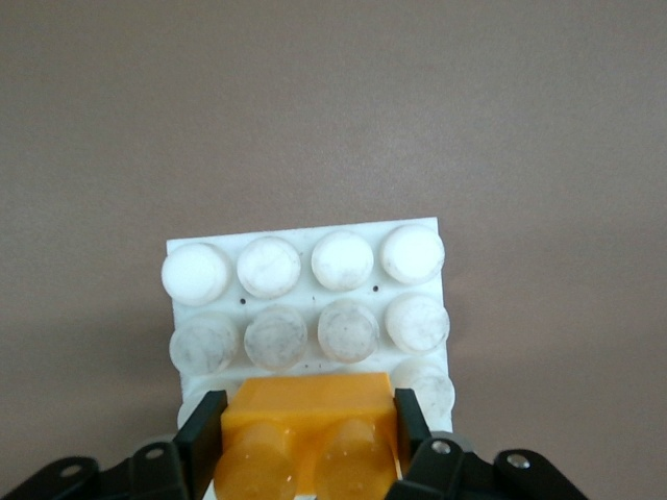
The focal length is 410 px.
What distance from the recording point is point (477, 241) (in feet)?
0.65

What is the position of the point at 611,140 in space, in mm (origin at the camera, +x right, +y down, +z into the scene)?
(138, -58, 202)

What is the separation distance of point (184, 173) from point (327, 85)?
80 mm

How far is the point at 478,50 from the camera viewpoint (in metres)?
0.20

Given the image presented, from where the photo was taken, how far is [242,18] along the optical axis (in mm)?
189

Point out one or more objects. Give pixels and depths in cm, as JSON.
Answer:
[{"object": "yellow block", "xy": [302, 443], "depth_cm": 13.6}]

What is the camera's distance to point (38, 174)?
0.611 ft

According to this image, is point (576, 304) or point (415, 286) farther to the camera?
point (576, 304)

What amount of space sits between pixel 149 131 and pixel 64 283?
8.2 cm

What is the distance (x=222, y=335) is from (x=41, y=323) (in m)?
0.09

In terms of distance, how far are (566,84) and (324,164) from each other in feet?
0.42

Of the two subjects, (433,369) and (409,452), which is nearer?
(409,452)

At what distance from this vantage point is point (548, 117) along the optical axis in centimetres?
19.9

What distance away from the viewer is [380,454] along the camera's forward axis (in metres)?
0.12

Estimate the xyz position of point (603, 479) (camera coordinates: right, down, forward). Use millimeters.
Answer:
(138, 117, 207)

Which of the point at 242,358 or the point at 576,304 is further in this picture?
the point at 576,304

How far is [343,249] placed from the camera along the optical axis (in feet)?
0.58

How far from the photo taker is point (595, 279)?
0.668 ft
